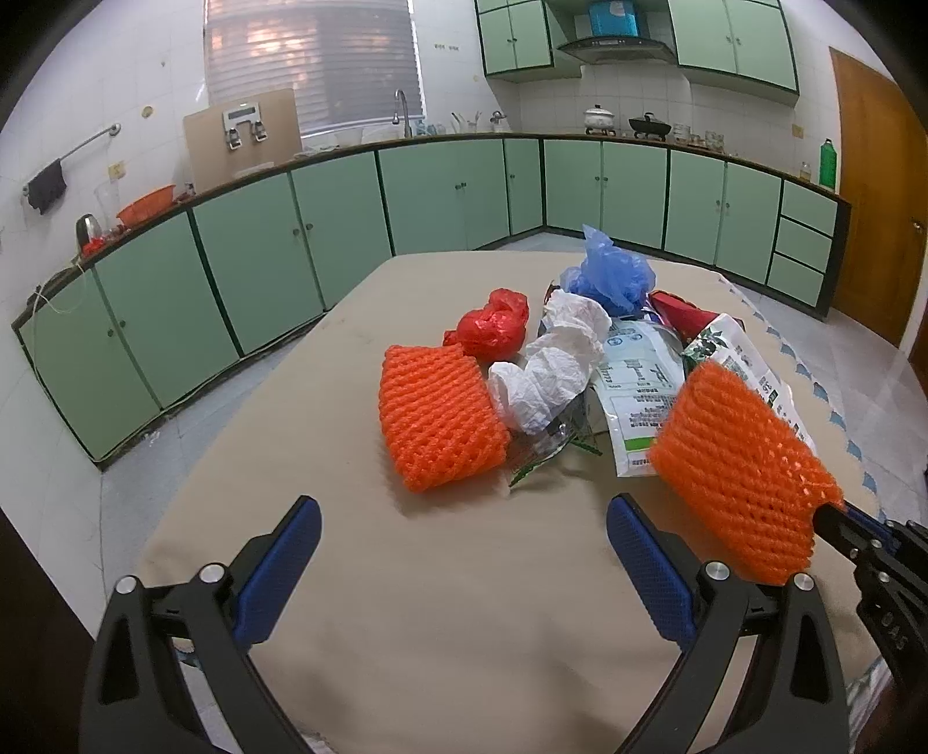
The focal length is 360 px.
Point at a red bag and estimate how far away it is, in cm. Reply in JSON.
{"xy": [493, 325], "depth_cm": 26.7}
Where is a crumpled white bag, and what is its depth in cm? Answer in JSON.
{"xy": [551, 372], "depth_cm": 19.6}
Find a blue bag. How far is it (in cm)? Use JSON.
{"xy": [612, 276], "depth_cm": 23.9}
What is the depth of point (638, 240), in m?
1.91
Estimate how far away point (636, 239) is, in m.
1.92
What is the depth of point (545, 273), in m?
0.44
